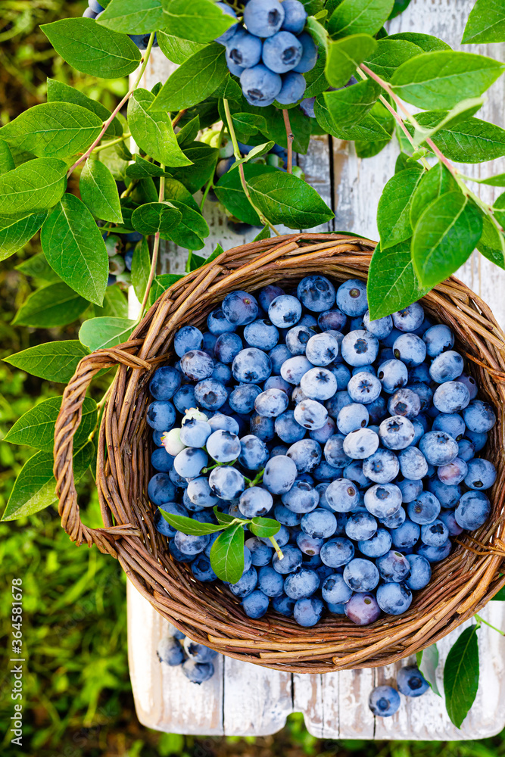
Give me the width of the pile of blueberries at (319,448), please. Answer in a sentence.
To fit around the pile of blueberries at (319,448), the fingers should spread 16.6 centimetres.
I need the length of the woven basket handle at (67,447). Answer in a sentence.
The longest measurement of the woven basket handle at (67,447) is around 8.6 centimetres.
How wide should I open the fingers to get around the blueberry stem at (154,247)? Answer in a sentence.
The blueberry stem at (154,247) has a width of 0.3 centimetres.
